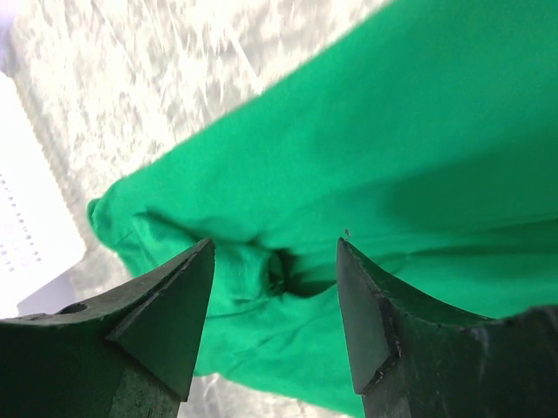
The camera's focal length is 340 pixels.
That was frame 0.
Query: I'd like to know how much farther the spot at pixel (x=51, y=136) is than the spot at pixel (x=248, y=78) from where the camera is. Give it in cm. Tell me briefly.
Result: Something like 23.6 cm.
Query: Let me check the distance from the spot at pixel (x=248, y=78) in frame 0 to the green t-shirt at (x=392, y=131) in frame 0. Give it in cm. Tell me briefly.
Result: Somewhere around 9.3 cm.
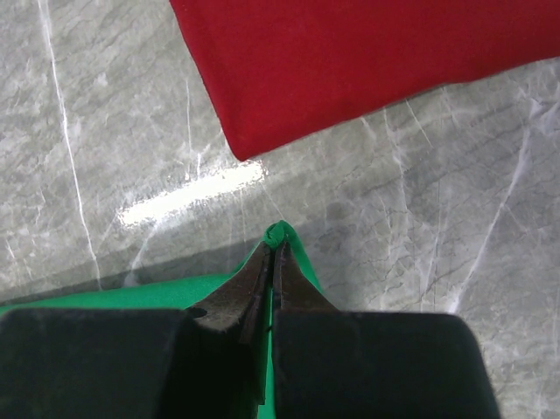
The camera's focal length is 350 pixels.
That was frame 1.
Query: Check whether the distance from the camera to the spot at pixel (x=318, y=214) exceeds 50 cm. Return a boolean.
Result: False
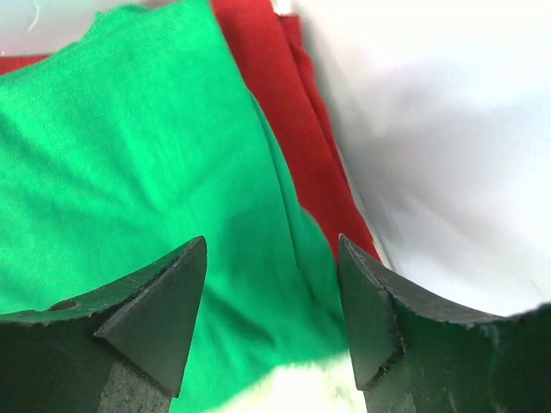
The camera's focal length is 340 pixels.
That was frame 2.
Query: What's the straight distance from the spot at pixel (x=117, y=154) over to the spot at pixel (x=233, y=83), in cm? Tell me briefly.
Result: I'd say 6.8 cm.
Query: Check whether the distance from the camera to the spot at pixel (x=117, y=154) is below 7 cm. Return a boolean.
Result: False
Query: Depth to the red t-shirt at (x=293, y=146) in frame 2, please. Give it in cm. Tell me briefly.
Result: 21.6 cm or so.
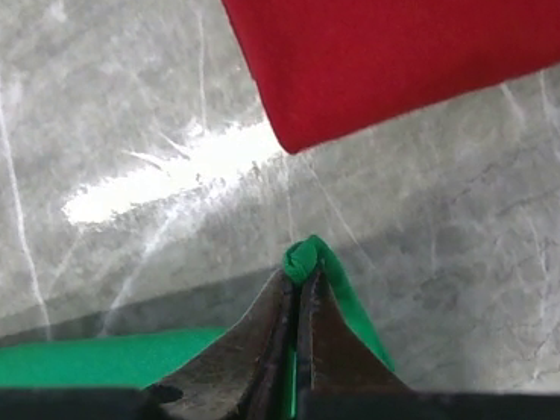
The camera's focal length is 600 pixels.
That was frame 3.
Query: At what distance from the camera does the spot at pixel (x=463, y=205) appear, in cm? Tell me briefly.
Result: Somewhere near 21.0 cm.
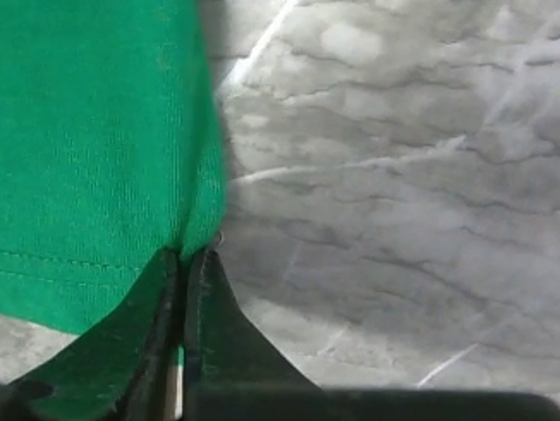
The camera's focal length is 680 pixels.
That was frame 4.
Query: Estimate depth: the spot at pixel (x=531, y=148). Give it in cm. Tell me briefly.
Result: Roughly 12.1 cm from the viewpoint.
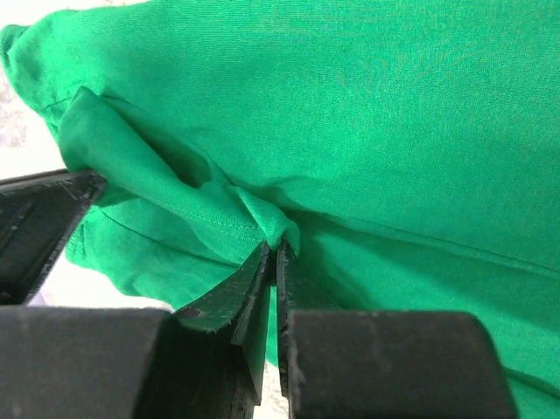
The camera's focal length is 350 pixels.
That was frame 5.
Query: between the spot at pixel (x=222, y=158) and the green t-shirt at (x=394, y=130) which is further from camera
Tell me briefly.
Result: Looks like the spot at pixel (x=222, y=158).
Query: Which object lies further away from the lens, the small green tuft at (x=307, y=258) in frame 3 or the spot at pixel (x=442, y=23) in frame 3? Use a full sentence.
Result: The more distant is the spot at pixel (x=442, y=23) in frame 3.
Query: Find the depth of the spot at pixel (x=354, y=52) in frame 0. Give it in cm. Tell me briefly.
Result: It's 15.0 cm away.
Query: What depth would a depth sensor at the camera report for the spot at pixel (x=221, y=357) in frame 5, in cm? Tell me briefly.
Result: About 6.2 cm from the camera.
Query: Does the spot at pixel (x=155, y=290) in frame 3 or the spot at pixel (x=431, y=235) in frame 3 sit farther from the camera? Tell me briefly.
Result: the spot at pixel (x=155, y=290) in frame 3
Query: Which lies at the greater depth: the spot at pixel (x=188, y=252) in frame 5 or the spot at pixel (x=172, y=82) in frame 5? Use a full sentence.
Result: The more distant is the spot at pixel (x=188, y=252) in frame 5.
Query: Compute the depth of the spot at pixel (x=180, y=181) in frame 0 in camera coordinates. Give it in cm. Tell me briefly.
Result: I'd estimate 25.9 cm.
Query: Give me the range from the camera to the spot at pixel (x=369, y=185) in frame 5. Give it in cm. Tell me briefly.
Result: Maybe 13.4 cm.
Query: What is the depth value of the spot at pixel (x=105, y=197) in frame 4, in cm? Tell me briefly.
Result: Depth: 14.7 cm.
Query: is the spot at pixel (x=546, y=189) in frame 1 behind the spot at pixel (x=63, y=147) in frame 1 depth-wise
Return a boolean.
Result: False
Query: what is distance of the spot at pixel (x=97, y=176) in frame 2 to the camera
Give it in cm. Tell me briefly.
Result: 16.2 cm, roughly.
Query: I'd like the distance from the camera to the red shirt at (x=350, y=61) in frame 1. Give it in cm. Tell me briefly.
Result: Maybe 17.3 cm.
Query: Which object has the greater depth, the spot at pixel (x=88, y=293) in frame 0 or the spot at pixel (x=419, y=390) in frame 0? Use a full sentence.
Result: The spot at pixel (x=88, y=293) in frame 0 is the farther one.
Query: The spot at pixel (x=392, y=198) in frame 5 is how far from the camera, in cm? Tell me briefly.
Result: Approximately 13.0 cm.
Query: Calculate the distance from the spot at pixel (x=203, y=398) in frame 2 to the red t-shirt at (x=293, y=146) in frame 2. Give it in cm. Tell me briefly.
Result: The distance is about 15.1 cm.
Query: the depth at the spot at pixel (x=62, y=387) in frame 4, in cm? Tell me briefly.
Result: About 7.4 cm from the camera.
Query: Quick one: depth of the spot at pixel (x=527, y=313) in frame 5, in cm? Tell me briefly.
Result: Its depth is about 12.0 cm.
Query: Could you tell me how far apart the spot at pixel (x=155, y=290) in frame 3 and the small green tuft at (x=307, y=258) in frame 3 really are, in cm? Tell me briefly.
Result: The distance is about 12.4 cm.
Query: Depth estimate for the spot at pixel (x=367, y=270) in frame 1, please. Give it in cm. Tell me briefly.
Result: That's 21.8 cm.
